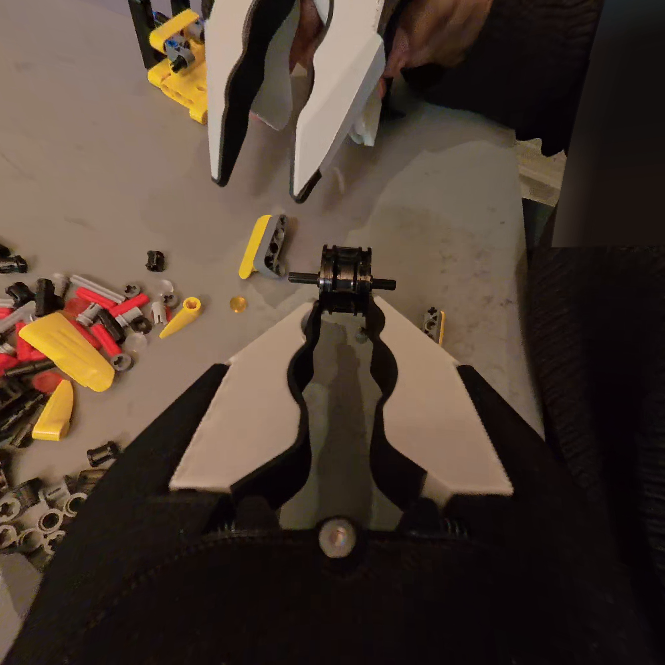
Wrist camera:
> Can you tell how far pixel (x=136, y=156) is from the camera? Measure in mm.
Estimated at 179 millimeters.
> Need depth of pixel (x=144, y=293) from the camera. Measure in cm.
15.5 centimeters or so.
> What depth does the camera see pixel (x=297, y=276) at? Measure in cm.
14.1 centimeters or so.
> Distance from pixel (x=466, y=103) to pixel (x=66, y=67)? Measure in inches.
Around 10.8 inches, point to point.
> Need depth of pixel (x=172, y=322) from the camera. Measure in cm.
I'd say 14.8 centimeters.
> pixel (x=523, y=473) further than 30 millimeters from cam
Yep.
